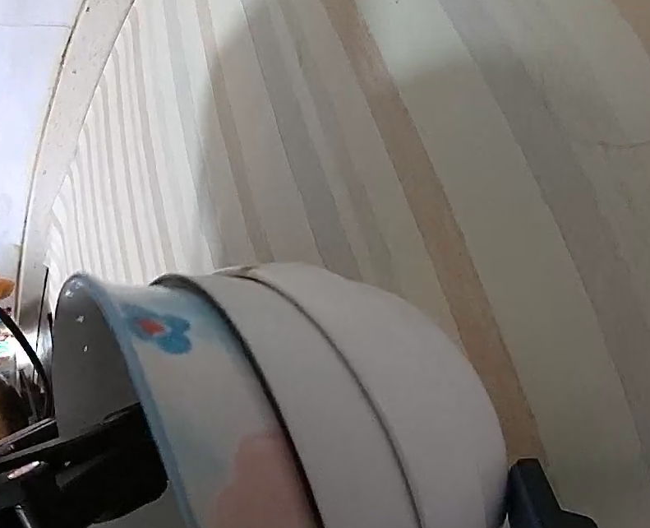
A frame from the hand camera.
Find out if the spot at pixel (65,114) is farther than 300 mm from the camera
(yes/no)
yes
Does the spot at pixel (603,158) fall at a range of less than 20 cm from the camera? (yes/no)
yes
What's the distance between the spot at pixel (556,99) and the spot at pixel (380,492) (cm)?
Roughly 9.5 cm.
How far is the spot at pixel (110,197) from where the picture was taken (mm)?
I'd estimate 374 mm.
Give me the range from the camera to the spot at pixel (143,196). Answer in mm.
310 mm, roughly.
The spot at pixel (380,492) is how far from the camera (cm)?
Approximately 6.9 cm.
